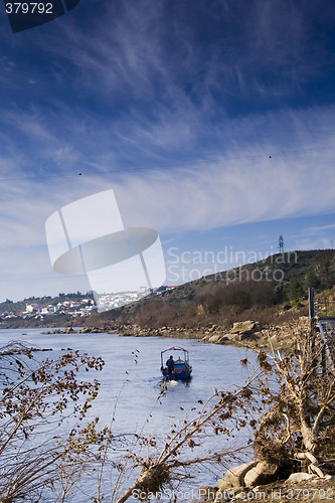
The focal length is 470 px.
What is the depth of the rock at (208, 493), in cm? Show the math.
Edge pixels: (198, 490), (218, 490)
Physical span ≈ 30.7 cm
Span in pixels = 218 - 198 = 20 px
Depth = focal length · physical span / span in pixels = 470 · 30.7 / 20 = 721.5 cm
